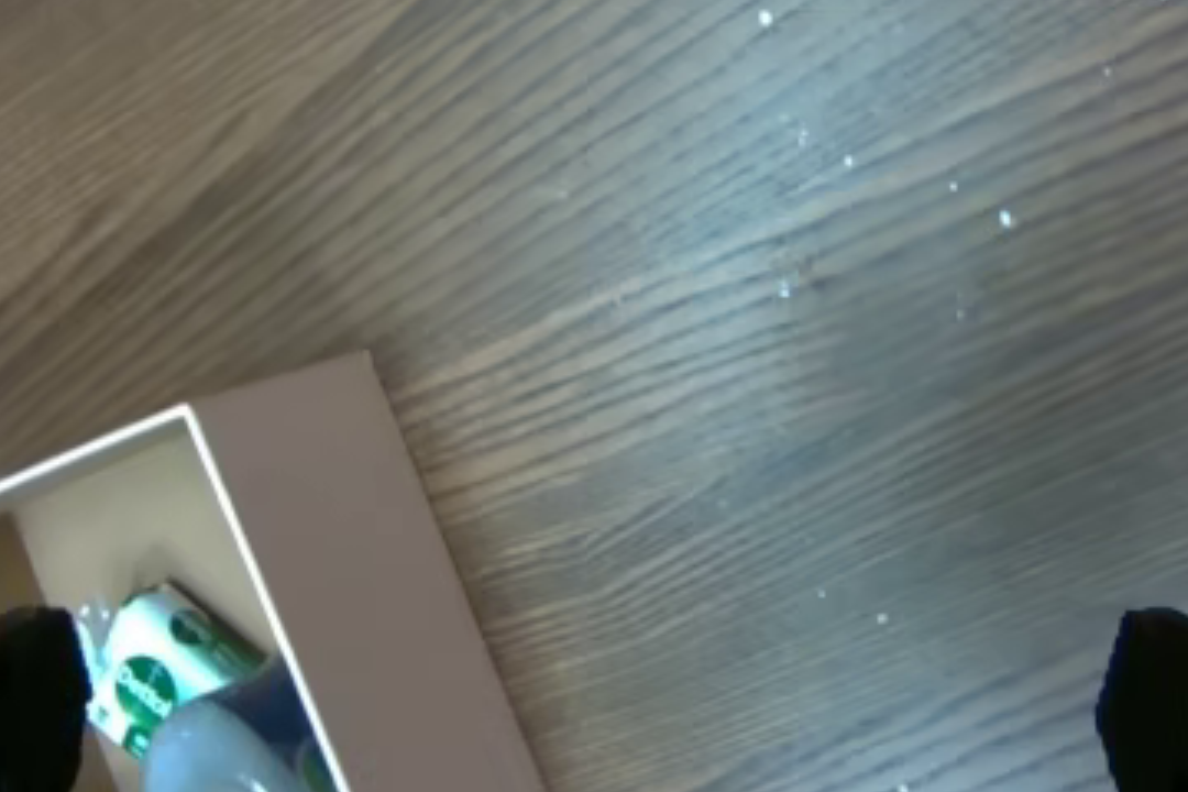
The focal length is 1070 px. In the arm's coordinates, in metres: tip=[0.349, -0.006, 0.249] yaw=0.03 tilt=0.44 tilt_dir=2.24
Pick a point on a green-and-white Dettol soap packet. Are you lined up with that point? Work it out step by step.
Green-and-white Dettol soap packet: at (166, 661)
Going straight down, the gripper lands at: (799, 325)
Offset right in the image ≈ -0.223 m
Offset up in the image ≈ -0.129 m
Image right, in the arm's axes = (cos(yaw), sin(yaw)) = (cos(0.03), sin(0.03)) = (1.000, 0.030)
Image up, in the arm's axes = (-sin(yaw), cos(yaw)) = (-0.030, 1.000)
Move = offset right × image right + offset up × image up = -0.223 × (1.000, 0.030) + (-0.129) × (-0.030, 1.000) = (-0.219, -0.136) m
Target = tip + move = (0.349, -0.006) + (-0.219, -0.136) = (0.130, -0.142) m
Length of the move = √((-0.219)² + (-0.136)²) = 0.258 m
Lined up (within 0.02 m)? 0.258 ≥ 0.02, so no
